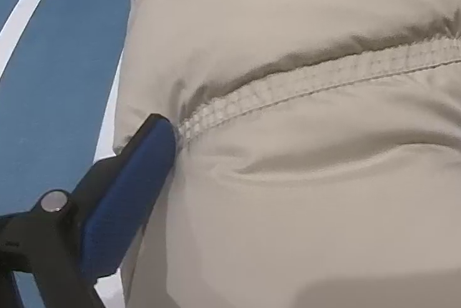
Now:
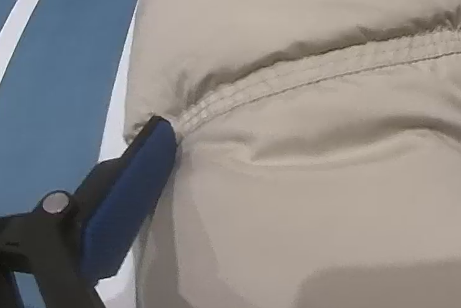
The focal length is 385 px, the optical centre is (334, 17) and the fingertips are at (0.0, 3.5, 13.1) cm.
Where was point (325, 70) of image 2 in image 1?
[318, 82]
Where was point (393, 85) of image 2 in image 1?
[389, 97]
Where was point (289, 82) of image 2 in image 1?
[281, 94]
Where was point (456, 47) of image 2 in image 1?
[454, 56]
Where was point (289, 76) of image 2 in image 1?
[281, 88]
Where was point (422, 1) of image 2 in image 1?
[420, 7]
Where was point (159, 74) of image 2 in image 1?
[151, 85]
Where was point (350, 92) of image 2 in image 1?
[345, 104]
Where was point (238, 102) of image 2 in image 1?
[230, 115]
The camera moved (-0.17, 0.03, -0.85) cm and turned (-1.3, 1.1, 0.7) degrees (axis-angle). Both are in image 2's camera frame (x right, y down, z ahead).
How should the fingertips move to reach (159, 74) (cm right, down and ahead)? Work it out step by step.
In image 1: (151, 85)
Lens distortion: too large to triangulate
Depth by eye ≈ 12.8 cm
Right of the camera ≈ -6.3 cm
Down from the camera ≈ 2.1 cm
From the fingertips = (right, down, depth) - fingertips = (-6.3, 2.1, 12.8) - (0.0, 3.5, 13.1) = (-6.3, -1.4, -0.3) cm
Would closing now pinch that exact spot? no
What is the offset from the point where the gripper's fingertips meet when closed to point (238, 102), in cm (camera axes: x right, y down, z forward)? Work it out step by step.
In image 1: (230, 115)
Lens distortion: too large to triangulate
Depth by eye ≈ 11.6 cm
Right of the camera = (x - centre x) × depth / focal length = (238 - 334) × 11.6 / 385 = -2.9 cm
Down from the camera = (y - centre y) × depth / focal length = (102 - 17) × 11.6 / 385 = 2.6 cm
From the fingertips = (right, down, depth) - fingertips = (-2.9, 2.6, 11.6) - (0.0, 3.5, 13.1) = (-2.9, -0.9, -1.5) cm
Would closing now pinch that exact spot? maybe
